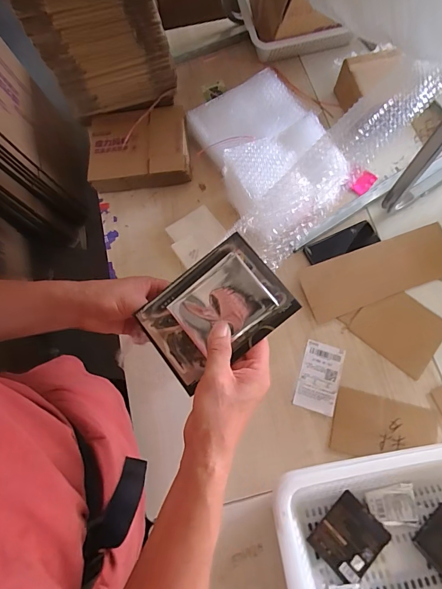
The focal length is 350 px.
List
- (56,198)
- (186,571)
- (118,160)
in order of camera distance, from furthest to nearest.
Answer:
1. (56,198)
2. (118,160)
3. (186,571)

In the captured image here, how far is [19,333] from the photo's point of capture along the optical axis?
0.418 meters

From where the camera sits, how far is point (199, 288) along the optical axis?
15.41 inches

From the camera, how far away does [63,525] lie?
0.304 meters

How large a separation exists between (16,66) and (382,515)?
6.107 feet

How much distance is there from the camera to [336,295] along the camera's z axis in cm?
73.6

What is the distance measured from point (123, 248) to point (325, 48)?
0.764 meters

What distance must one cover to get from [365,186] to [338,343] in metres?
0.392

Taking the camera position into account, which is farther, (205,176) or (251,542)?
(205,176)

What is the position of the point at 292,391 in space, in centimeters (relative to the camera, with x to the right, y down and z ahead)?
(13.9, 18.9, 69.1)

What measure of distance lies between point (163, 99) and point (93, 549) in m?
0.886

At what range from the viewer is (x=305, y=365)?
2.315 feet

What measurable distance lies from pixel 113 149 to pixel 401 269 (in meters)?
0.705

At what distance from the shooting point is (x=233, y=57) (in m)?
0.965

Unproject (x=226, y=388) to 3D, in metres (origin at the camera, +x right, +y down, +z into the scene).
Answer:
(0.006, 0.088, 0.332)

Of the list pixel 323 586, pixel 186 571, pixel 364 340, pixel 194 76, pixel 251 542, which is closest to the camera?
pixel 186 571

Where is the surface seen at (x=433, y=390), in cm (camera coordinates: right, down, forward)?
(40.9, 18.5, 68.6)

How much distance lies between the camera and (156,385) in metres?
0.696

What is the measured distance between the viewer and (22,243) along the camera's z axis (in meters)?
1.360

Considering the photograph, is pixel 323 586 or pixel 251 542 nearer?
pixel 323 586

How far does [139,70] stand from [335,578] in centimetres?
101.4

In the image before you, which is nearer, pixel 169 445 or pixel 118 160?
pixel 169 445

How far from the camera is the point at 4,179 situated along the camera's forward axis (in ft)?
3.944
